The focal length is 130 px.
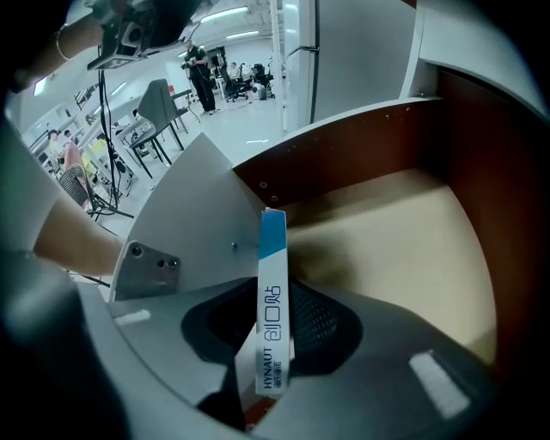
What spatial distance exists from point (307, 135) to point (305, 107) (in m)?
0.413

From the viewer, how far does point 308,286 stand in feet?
0.266

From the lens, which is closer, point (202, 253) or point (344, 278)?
point (202, 253)

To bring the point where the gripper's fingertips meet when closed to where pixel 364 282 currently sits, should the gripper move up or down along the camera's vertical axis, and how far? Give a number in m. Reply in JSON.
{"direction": "down", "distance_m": 0.020}

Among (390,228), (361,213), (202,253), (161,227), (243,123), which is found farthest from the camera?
(243,123)

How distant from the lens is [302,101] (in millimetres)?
365

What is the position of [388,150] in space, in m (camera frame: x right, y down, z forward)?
(0.134, -0.075, 0.115)

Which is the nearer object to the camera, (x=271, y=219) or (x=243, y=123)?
(x=271, y=219)

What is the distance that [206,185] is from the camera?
11.6 cm

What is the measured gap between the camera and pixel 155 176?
1.403 meters

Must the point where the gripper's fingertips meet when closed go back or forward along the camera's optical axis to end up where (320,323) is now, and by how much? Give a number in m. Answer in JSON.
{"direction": "back", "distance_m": 0.050}

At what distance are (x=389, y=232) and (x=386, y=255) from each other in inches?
1.07

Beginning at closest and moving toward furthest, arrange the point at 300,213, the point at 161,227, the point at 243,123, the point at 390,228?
1. the point at 161,227
2. the point at 390,228
3. the point at 300,213
4. the point at 243,123

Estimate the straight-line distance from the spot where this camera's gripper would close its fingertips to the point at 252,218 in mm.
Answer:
87

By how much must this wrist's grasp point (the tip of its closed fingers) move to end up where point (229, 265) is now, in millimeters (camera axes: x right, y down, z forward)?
(-38, -4, 10)

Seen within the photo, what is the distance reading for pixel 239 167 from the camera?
0.155 metres

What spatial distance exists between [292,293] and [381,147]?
0.176 m

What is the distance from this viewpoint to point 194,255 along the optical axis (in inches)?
3.44

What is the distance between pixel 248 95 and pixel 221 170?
4.477 m

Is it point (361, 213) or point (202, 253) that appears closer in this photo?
point (202, 253)

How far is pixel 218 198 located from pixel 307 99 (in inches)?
18.76

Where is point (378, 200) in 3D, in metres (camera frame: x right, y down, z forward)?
(0.132, -0.018, 0.140)

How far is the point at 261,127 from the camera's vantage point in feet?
5.177

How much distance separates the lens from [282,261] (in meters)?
0.098

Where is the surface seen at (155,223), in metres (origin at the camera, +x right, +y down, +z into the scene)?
(-0.077, 0.005, 0.067)

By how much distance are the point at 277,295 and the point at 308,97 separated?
0.544m

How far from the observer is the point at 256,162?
0.148 metres
